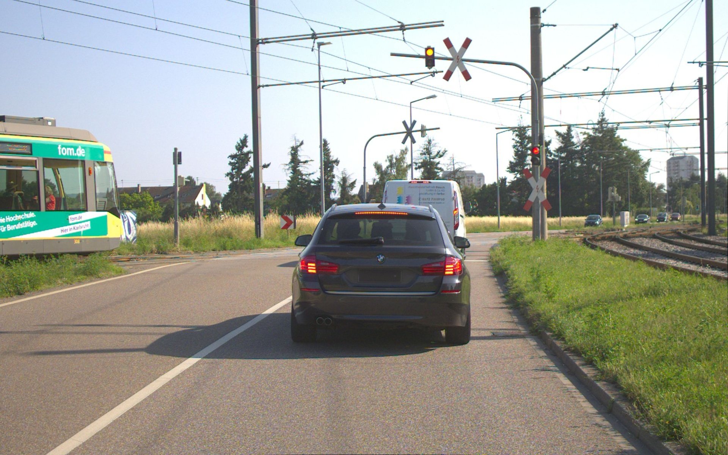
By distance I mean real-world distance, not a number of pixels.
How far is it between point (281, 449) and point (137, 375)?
352cm

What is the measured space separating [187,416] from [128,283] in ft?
45.4

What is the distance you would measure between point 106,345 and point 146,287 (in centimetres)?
828

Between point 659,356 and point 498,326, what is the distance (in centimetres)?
559

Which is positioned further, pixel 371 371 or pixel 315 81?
pixel 315 81

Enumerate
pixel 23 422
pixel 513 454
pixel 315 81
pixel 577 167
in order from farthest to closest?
pixel 315 81, pixel 577 167, pixel 23 422, pixel 513 454

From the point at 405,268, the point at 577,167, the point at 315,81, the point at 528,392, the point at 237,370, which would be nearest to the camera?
the point at 528,392

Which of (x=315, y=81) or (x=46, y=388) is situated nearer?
(x=46, y=388)

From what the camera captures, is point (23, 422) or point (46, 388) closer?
point (23, 422)

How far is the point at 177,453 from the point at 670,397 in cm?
321

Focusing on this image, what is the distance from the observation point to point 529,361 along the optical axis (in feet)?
40.5

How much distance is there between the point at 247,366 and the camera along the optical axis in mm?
11860

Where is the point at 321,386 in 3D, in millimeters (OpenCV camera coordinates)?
(-329, 1328, 10580)

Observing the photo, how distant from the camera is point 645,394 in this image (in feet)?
29.7

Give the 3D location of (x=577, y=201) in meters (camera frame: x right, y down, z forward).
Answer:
(6.12, -0.61, 36.91)

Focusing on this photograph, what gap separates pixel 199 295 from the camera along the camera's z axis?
2006 centimetres

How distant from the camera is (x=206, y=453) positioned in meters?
7.88

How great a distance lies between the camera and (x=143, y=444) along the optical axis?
8.15 meters

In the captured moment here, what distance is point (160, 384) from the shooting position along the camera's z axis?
1065 centimetres

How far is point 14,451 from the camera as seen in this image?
25.6ft

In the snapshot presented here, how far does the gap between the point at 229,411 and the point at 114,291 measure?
39.4 feet

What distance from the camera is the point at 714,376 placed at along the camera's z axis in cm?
913

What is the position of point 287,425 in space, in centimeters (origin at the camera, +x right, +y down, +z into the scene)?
(-50, 135, 873)
